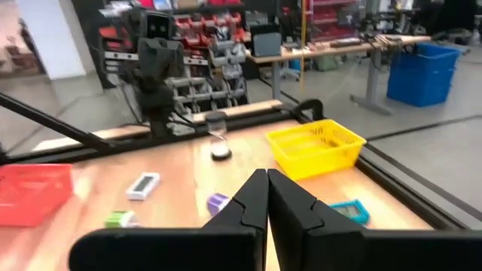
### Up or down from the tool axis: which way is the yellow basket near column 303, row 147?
down

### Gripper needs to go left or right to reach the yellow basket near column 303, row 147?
right

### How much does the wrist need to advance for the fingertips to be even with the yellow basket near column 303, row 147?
38.3 cm

